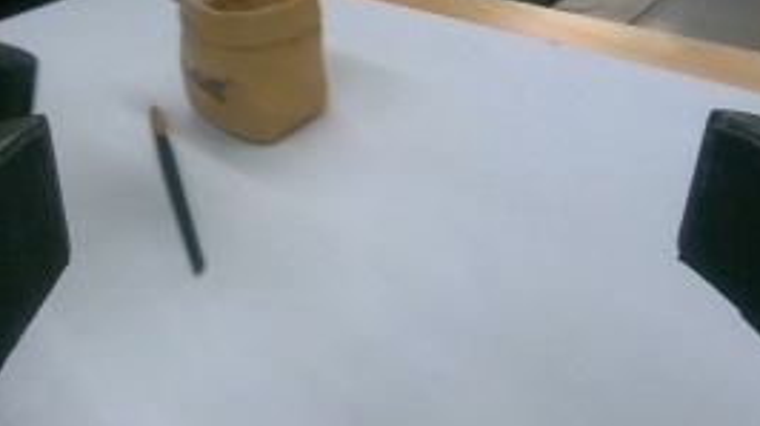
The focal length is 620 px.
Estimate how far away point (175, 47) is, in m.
0.46
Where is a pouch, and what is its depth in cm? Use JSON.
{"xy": [252, 55], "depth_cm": 31.0}
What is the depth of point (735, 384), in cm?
20.1
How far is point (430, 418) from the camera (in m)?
0.20
